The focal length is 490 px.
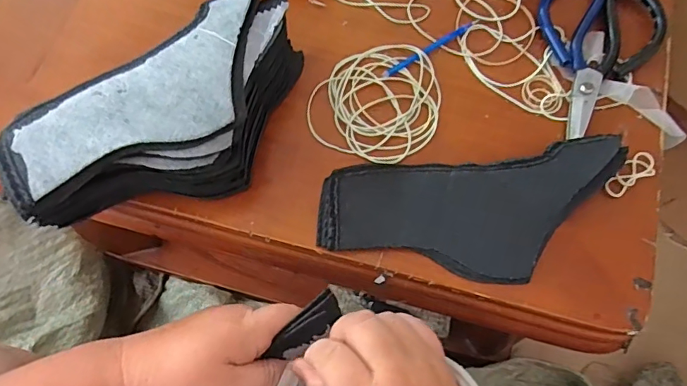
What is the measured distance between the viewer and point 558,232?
38.4 centimetres

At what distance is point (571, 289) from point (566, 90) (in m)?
0.175

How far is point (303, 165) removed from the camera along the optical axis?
0.403 meters

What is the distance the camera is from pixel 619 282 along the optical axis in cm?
36.7

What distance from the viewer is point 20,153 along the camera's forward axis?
0.319 metres

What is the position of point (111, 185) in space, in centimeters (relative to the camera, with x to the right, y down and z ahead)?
(-16.6, -0.5, 34.4)

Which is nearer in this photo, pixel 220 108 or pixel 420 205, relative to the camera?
pixel 220 108

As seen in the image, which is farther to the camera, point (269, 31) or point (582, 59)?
point (582, 59)

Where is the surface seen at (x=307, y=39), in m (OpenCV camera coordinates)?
(-0.033, -0.140, 0.449)

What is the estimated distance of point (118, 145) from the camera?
324mm

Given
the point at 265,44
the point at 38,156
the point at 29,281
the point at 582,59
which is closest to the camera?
the point at 38,156

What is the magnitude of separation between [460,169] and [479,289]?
0.314 feet

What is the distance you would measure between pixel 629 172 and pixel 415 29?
221 mm

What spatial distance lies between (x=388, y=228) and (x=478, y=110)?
0.140 metres

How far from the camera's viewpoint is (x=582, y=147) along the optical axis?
0.385 meters

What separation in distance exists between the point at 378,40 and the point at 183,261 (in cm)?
45.3

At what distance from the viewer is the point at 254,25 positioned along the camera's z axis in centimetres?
38.1

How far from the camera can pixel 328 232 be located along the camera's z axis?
0.370 meters

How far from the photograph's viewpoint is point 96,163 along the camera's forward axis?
1.054 ft

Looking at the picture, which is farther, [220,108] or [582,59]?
[582,59]

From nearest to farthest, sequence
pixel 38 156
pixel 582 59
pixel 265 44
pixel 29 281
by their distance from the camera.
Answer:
pixel 38 156 < pixel 265 44 < pixel 582 59 < pixel 29 281

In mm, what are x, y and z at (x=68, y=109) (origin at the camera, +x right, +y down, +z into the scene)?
(-194, -59, 339)

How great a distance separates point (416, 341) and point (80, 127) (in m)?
0.265
